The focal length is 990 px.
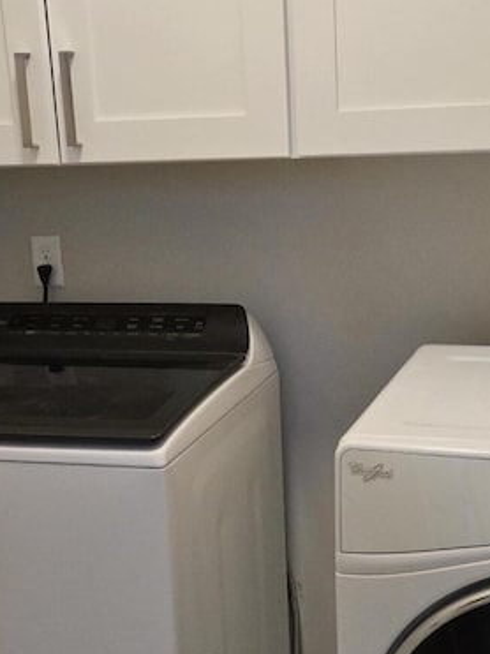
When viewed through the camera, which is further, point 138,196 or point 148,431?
point 138,196

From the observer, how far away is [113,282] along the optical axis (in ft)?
7.03

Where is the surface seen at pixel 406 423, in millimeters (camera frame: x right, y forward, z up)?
(219, 1334, -132)

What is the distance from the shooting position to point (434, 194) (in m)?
1.92

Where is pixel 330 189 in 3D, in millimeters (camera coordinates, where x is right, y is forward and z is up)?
(170, 1976, 268)

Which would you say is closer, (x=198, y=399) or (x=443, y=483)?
(x=443, y=483)

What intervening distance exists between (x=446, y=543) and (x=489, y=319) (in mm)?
759

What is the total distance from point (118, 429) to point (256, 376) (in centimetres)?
45

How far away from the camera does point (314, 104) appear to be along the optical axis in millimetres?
1638

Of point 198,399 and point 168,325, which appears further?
point 168,325

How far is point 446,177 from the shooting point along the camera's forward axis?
1.90 m

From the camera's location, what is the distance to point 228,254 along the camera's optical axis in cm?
206

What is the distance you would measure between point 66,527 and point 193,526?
20 cm

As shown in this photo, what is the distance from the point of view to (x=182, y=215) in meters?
2.07

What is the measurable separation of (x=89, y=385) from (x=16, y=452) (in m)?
0.28

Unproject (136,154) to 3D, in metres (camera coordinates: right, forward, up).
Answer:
(-0.18, 1.74, 0.29)

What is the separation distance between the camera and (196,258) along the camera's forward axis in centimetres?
208

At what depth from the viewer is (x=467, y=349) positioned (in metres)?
1.77

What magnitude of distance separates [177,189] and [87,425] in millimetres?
703

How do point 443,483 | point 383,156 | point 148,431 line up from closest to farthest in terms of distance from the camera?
1. point 443,483
2. point 148,431
3. point 383,156

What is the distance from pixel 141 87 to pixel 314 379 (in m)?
0.68

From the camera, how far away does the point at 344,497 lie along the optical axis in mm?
1295

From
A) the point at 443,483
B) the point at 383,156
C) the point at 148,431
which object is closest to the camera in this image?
the point at 443,483
